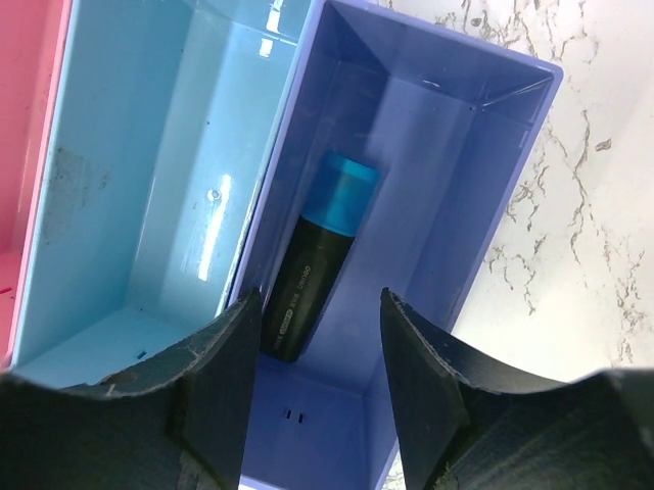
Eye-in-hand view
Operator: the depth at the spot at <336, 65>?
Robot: Its depth is about 0.18 metres.
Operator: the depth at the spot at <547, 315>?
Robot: Its depth is about 0.20 metres.
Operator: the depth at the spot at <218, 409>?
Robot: Its depth is about 0.09 metres.
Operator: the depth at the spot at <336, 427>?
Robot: Its depth is about 0.19 metres.
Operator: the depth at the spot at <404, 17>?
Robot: Its depth is about 0.11 metres.
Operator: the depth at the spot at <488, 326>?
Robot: Its depth is about 0.20 metres.
